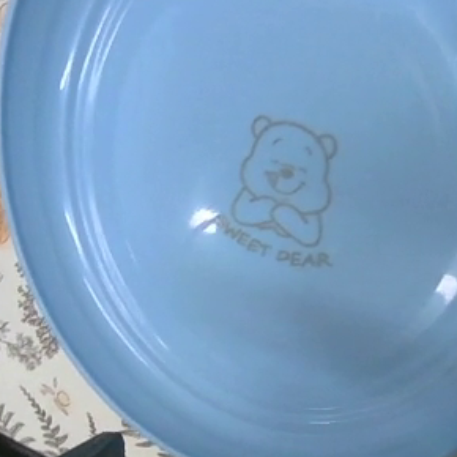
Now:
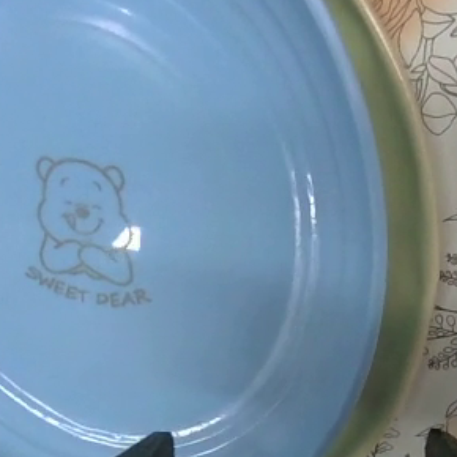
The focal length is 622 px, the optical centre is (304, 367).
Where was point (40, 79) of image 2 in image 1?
[281, 45]
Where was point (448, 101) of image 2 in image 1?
out of view
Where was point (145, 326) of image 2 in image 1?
[322, 288]
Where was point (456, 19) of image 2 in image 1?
out of view
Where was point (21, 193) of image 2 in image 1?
[231, 145]
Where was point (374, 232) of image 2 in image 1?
out of view
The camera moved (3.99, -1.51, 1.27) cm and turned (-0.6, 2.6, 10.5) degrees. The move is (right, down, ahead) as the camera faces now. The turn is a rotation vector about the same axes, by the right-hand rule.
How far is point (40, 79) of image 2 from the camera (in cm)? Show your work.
In image 1: (281, 45)
Lens distortion: small
Corrected for the turn = (281, 45) rotated by (0.6, -2.6, -10.5) degrees = (193, 47)
Disparity in x = 193 − 40 = 153 px
Pixels from centre = 193 − 304 = -111 px
Depth = (focal length × move right − pixels from centre × move ahead) / disparity = (622 × 3.99 − (-111) × 1.27) / 153 = (2481.78 − (-140.97)) / 153 = 2622.75 / 153 = 17.1 cm
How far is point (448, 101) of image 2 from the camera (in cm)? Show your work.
In image 1: out of view, so can't triangulate
Depth ≈ 15.3 cm
